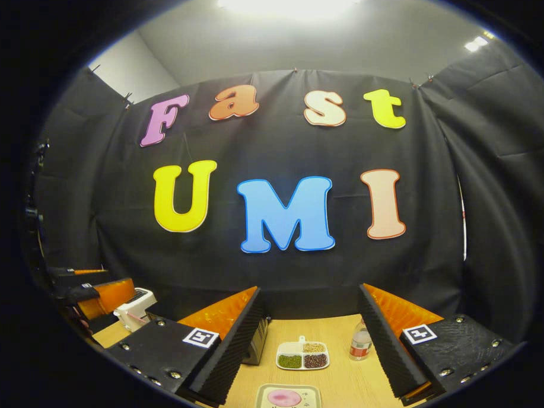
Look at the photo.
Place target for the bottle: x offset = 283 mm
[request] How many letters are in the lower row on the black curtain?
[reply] There are three letters in the lower row.
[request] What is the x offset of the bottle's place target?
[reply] The x offset of the place target is 283 mm.
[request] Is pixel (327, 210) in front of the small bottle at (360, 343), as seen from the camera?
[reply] No.
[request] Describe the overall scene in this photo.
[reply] A wide fisheye view shows a light wooden table in front of a black curtain decorated with large colourful letters. Black and orange gripper fingers reach in from both sides, with a bottle, a divided dish of small items and a tray on the table between them.
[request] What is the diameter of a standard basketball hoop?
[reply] A standard basketball hoop is about 46 centimetres (18 inches) in diameter.
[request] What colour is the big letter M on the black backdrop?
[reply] Light blue
